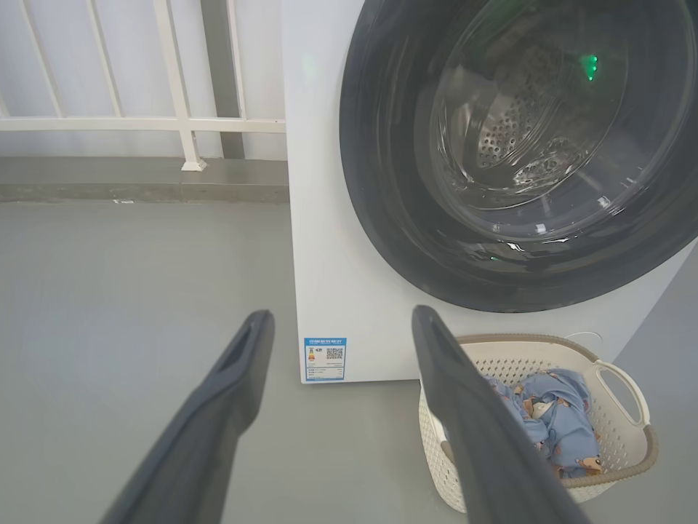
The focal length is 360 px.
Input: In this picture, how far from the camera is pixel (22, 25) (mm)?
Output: 955 mm
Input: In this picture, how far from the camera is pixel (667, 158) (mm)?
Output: 417 mm
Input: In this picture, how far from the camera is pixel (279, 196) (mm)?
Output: 1172 mm
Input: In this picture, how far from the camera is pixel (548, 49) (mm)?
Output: 375 mm
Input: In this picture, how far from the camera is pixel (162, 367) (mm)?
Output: 645 mm
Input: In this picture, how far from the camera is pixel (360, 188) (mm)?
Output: 386 mm
